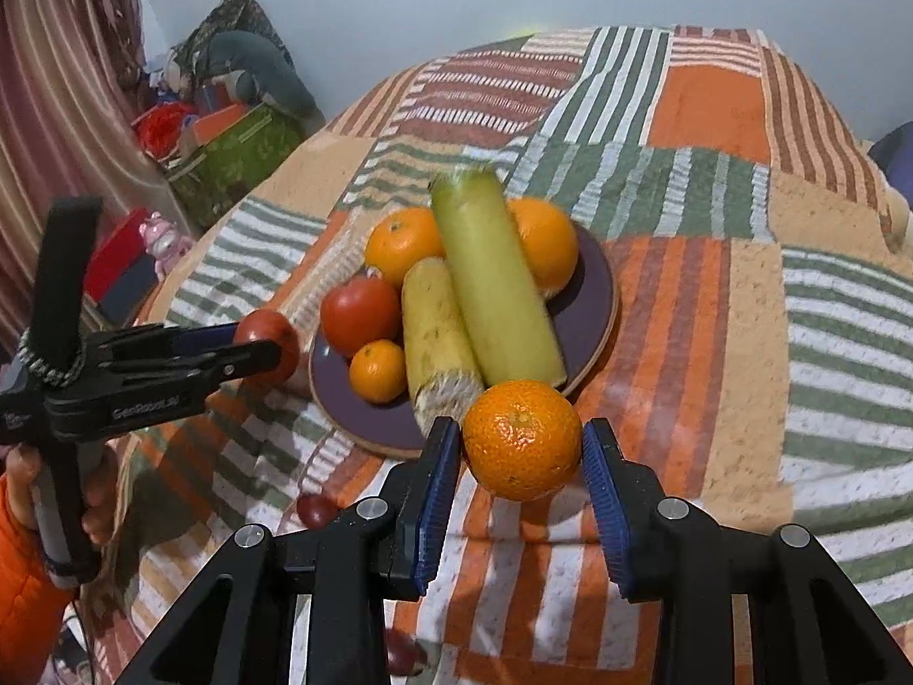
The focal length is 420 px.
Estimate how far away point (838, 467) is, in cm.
13.7
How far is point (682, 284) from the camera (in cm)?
22.4
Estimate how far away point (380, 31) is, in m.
1.051
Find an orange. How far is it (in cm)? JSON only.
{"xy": [520, 432], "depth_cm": 10.9}
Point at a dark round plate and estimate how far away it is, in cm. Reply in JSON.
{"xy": [583, 311], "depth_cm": 21.9}
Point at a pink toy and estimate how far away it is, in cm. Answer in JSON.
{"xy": [166, 241], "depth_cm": 68.7}
